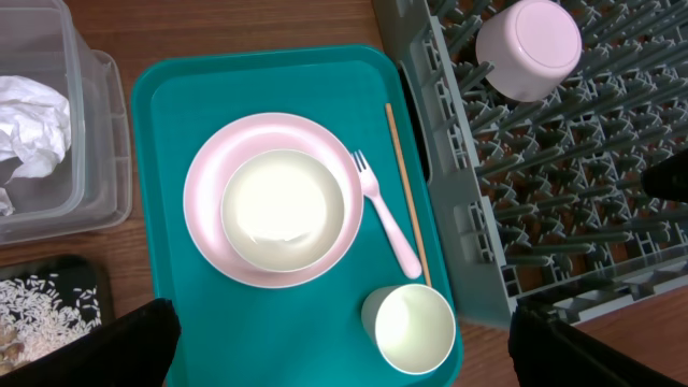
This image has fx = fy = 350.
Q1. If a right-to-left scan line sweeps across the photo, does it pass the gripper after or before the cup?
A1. after

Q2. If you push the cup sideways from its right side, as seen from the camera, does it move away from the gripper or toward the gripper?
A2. toward the gripper

